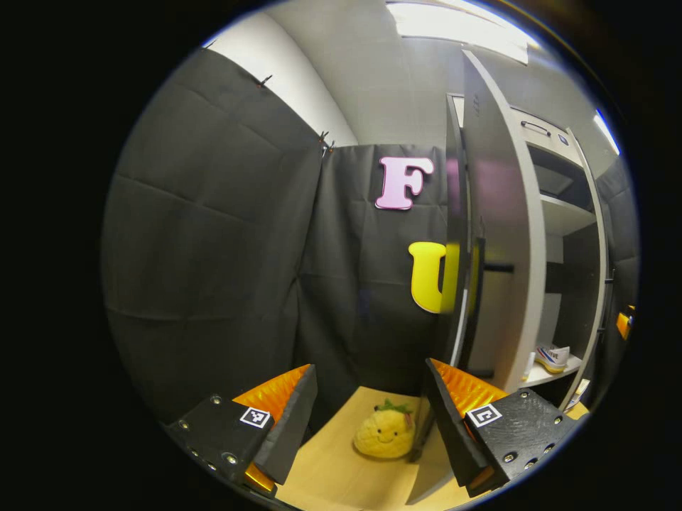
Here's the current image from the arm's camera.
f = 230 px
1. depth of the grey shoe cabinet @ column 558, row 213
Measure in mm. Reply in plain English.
Its depth is about 353 mm.
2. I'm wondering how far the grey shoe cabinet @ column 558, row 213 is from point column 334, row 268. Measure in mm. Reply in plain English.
Estimated: 978 mm.
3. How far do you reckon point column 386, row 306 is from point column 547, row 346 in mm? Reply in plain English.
Straight line: 708 mm.
